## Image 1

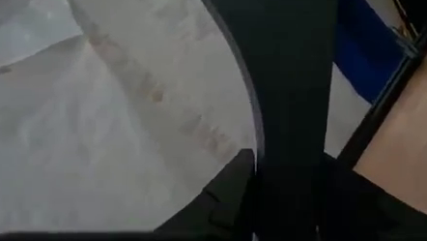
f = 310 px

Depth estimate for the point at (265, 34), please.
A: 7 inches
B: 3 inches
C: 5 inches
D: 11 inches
B
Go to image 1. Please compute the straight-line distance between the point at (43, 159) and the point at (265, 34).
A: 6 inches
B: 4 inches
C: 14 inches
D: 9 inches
C
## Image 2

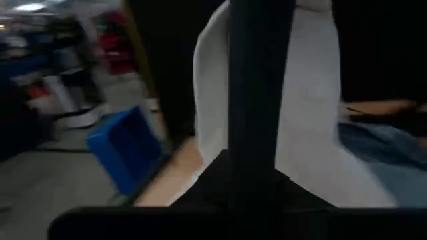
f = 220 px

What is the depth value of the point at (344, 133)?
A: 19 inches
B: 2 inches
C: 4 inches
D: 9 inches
A
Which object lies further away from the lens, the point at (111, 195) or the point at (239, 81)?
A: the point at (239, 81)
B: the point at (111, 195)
B
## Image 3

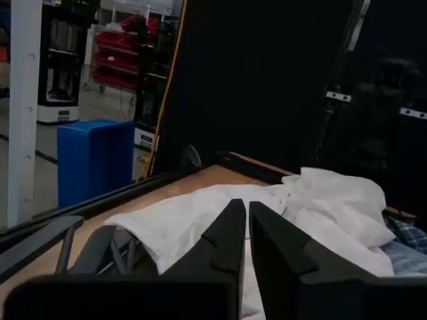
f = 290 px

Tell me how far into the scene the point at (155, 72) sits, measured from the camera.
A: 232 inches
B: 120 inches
B
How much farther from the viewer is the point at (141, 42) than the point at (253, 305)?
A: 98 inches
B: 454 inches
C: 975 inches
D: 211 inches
A
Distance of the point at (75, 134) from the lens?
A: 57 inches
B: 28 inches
A
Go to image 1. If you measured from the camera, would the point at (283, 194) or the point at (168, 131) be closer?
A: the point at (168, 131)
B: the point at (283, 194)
B
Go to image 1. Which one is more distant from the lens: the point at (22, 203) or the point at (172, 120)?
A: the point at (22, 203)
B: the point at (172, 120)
B
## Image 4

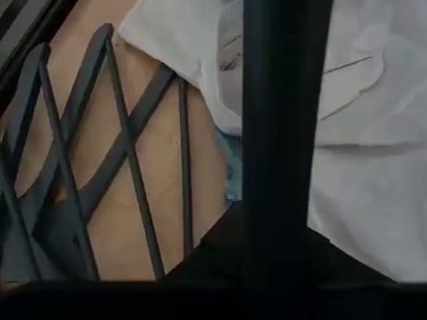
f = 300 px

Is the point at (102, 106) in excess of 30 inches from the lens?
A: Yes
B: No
B
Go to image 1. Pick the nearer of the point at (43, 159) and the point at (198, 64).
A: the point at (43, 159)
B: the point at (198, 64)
A
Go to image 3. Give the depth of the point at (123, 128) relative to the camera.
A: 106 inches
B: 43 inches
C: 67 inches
C
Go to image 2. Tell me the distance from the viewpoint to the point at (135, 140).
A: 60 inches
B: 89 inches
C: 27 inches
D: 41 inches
A
